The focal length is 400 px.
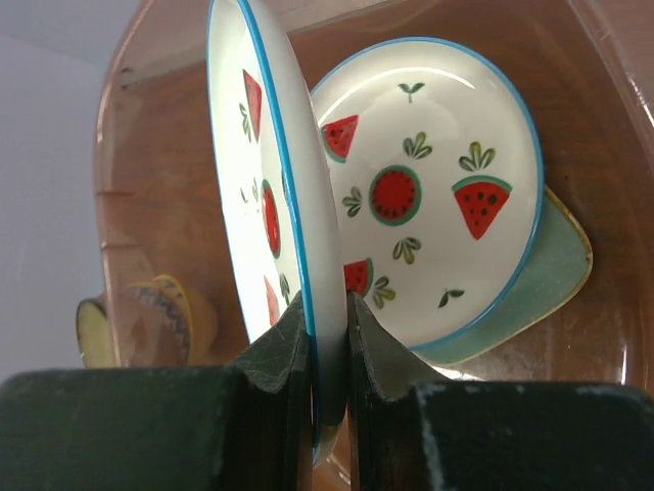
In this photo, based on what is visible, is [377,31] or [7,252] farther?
[7,252]

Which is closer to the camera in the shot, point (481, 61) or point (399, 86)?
point (481, 61)

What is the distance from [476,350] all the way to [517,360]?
0.115 ft

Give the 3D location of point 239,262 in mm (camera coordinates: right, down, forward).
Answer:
(-62, 7, 261)

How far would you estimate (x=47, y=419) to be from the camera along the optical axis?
0.032m

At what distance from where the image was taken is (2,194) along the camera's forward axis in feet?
1.959

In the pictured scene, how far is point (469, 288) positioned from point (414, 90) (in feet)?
0.418

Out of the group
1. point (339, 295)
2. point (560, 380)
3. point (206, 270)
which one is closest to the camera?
point (560, 380)

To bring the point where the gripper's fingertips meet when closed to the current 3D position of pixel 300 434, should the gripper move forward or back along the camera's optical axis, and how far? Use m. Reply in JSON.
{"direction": "back", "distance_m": 0.070}

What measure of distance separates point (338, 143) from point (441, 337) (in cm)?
15.3

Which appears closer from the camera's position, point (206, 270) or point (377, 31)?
point (377, 31)

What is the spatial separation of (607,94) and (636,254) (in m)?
0.092

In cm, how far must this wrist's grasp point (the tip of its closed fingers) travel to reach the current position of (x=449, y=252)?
11.4

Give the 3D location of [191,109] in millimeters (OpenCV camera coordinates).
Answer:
(-117, -115, 326)

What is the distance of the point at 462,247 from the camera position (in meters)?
0.233

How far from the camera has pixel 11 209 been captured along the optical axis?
607mm

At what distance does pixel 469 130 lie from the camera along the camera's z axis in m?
0.229

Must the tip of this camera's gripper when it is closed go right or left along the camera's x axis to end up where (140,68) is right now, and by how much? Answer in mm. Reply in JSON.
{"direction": "left", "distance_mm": 136}

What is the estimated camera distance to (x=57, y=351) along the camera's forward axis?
674 mm

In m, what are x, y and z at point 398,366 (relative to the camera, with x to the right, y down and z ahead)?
(0.012, 0.023, 0.079)

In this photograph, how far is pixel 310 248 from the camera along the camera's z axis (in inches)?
3.72

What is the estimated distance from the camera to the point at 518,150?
21.2cm

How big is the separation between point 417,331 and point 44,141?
673 millimetres

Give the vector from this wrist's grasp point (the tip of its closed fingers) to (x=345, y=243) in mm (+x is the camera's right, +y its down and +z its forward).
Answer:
(9, -24, 141)

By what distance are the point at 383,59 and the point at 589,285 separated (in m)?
0.189

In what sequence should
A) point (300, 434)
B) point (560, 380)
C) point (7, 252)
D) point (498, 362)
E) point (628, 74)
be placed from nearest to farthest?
point (560, 380)
point (300, 434)
point (628, 74)
point (498, 362)
point (7, 252)

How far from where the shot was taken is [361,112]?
27.9 cm
